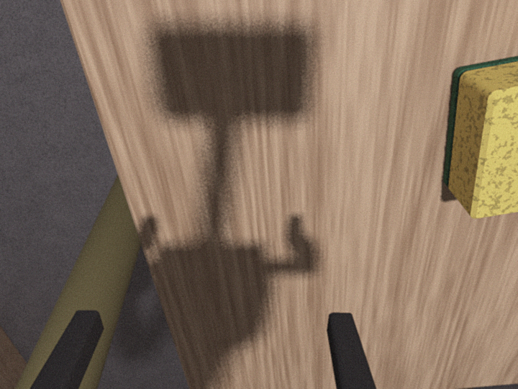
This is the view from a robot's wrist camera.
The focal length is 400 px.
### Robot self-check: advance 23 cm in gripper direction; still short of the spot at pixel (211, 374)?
No

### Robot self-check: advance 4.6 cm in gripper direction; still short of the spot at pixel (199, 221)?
Yes

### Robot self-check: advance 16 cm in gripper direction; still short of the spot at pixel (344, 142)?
No

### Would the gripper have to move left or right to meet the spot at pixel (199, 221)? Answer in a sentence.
In the photo, the spot at pixel (199, 221) is found to the left of the gripper.

